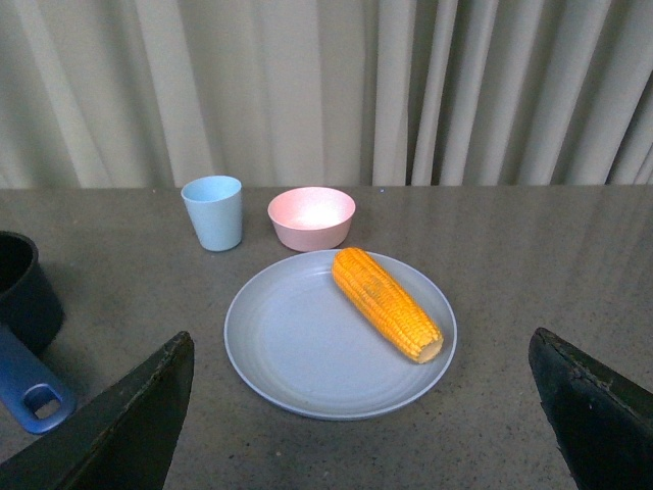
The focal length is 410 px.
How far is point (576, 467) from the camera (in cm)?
8.4
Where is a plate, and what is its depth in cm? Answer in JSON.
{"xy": [304, 349], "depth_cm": 40.2}
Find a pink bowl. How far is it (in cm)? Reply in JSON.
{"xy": [311, 216], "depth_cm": 61.7}
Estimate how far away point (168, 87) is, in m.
0.626
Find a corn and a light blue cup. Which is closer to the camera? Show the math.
Corn: at (370, 288), depth ~ 41.3 cm
Light blue cup: at (205, 208), depth ~ 51.0 cm
Depths: 41.3 < 51.0
Answer: corn
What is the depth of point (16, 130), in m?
0.693
